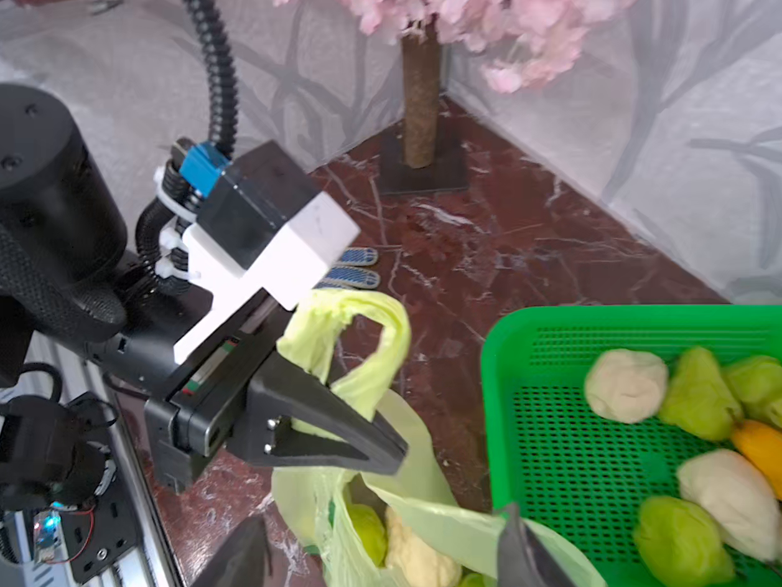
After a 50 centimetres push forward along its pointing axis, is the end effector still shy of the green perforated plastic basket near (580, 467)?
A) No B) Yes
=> A)
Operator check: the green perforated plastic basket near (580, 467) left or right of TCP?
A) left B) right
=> B)
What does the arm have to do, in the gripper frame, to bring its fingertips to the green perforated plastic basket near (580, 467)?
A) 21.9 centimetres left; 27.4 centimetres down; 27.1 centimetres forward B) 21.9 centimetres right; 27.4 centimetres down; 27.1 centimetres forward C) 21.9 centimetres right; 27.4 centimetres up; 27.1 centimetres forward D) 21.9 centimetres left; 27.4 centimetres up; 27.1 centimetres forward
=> B)
